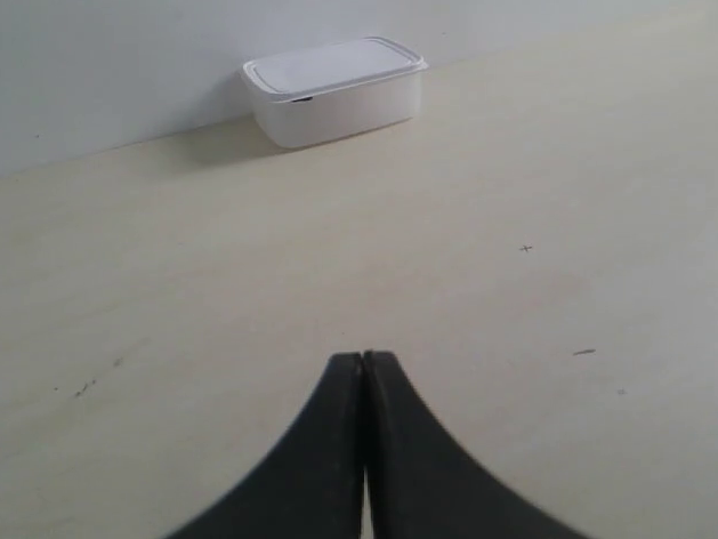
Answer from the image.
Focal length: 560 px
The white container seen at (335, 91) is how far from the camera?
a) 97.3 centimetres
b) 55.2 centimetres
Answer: b) 55.2 centimetres
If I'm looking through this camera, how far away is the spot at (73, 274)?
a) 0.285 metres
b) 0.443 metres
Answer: b) 0.443 metres
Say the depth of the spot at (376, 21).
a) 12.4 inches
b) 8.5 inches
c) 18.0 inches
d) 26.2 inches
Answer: d) 26.2 inches
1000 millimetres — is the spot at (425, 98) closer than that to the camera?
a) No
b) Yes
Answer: b) Yes
